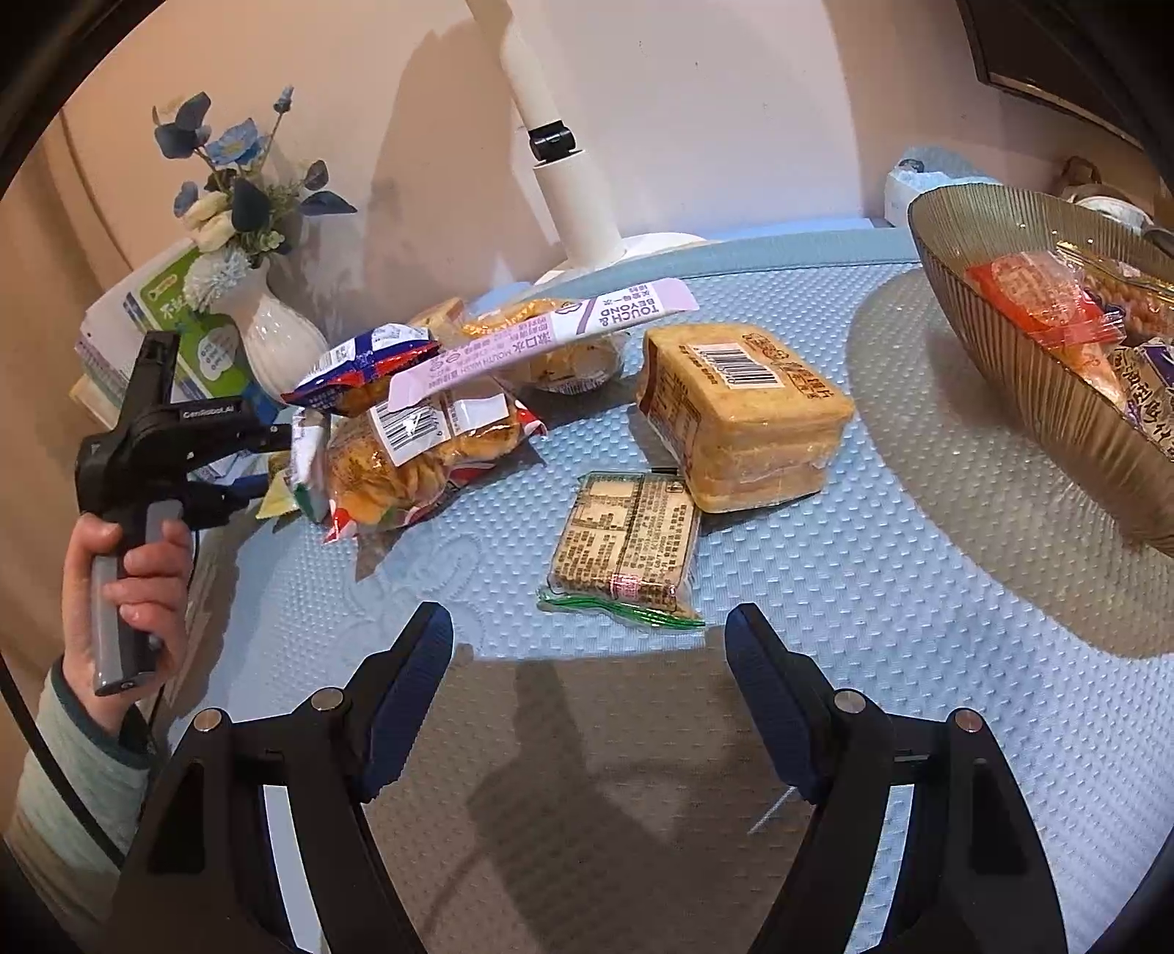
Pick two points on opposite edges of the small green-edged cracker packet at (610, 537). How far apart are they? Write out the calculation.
Actual span ≈ 4.4 cm
Edges: (563, 530), (692, 551)
Span in pixels = √((692 - 563)² + (551 - 530)²) = 131 px
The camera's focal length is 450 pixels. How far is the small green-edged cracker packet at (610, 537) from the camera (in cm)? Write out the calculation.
Depth = focal length × actual span / span in pixels = 450 × 4.4 / 131 = 15.1 cm
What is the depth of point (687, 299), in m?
0.172
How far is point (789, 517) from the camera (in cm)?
14.9
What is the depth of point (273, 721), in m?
0.063
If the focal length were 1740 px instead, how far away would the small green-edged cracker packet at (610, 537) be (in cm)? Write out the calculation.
Depth = focal length × actual span / span in pixels = 1740 × 4.4 / 131 = 58.4 cm
